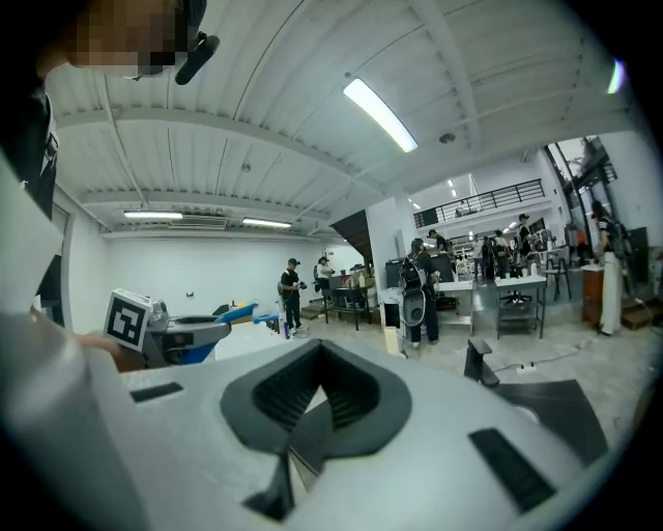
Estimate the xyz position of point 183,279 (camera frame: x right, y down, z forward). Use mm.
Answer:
(-3336, 375, 2978)

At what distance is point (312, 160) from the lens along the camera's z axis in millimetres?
1818

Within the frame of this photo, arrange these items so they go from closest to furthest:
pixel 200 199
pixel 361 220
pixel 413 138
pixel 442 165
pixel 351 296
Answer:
pixel 413 138, pixel 442 165, pixel 200 199, pixel 351 296, pixel 361 220

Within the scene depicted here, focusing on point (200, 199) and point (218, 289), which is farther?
point (218, 289)

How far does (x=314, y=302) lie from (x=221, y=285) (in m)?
2.783

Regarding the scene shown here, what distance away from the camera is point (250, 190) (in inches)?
99.43

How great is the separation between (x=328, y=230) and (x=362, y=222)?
1462 millimetres

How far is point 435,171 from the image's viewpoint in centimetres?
209.1

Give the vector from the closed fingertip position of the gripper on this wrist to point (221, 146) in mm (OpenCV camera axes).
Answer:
(-1267, -1507, 1350)

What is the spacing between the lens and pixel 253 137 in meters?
1.298

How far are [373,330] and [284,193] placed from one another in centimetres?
313.9

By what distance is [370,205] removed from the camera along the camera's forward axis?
3.165m

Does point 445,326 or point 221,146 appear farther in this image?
point 445,326

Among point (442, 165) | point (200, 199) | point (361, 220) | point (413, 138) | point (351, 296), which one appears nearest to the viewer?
point (413, 138)

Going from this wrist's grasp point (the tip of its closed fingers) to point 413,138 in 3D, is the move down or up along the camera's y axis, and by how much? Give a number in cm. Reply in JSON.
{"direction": "up", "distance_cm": 145.4}

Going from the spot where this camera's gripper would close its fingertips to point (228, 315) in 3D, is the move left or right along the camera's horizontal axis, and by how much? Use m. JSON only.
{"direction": "left", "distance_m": 0.154}

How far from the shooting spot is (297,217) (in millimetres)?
3479

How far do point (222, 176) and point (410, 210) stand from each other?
10.681 feet

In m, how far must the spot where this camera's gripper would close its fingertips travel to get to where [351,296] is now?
3.289

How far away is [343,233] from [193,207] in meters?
3.799

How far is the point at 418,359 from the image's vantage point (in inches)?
61.83

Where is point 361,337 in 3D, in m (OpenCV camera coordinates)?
(0.656, 1.304, 2.568)

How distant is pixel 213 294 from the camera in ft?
11.078

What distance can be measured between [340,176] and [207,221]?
9.735 feet

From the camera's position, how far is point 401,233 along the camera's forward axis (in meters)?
3.860

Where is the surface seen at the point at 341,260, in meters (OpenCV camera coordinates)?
(0.603, -0.103, 5.373)

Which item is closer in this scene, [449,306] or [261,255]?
[449,306]
